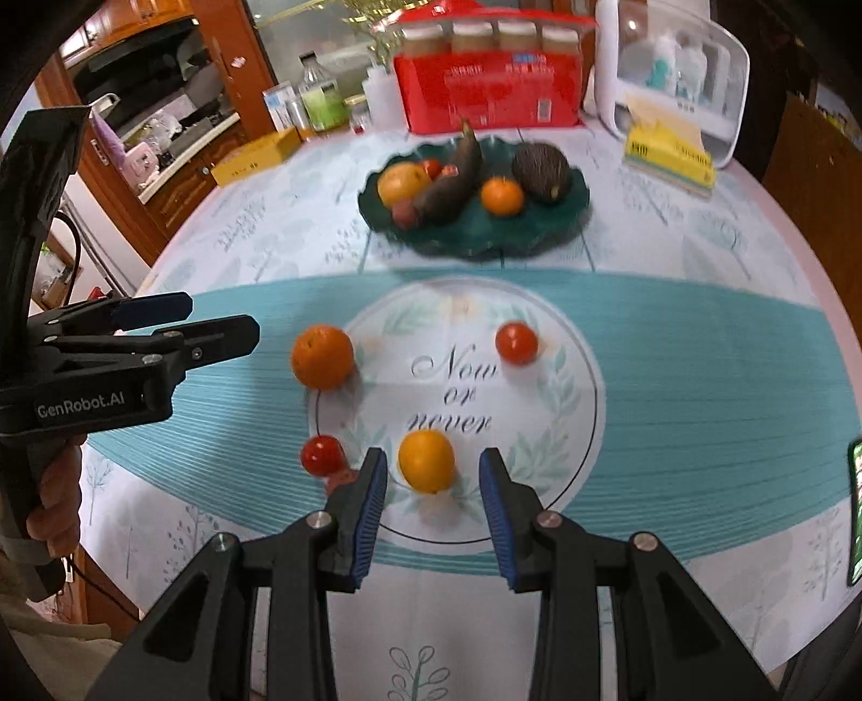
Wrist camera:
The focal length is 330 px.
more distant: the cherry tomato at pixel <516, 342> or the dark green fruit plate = The dark green fruit plate.
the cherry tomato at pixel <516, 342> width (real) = 0.028 m.
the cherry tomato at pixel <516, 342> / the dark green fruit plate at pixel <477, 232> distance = 0.135 m.
